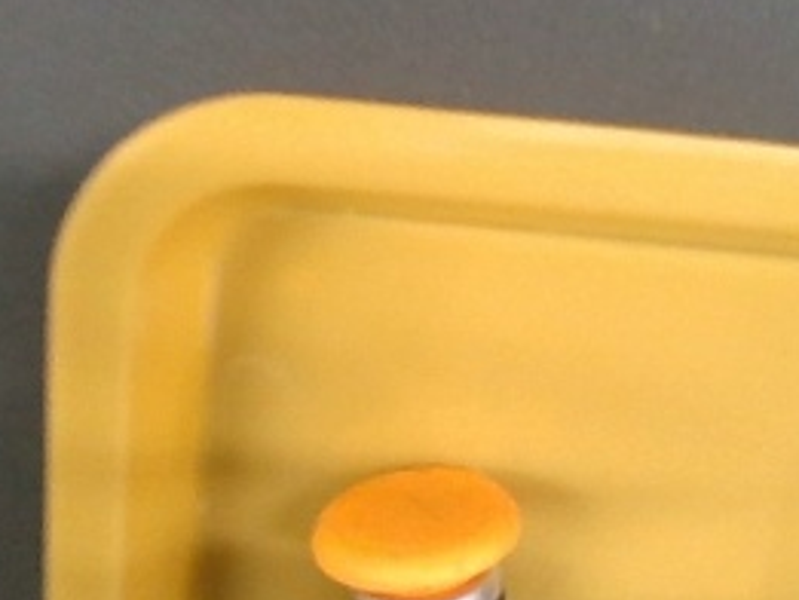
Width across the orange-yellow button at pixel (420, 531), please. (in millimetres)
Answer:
38
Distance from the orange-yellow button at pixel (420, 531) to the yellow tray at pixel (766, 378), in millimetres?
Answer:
76
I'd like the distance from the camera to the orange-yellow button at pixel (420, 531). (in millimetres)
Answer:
215
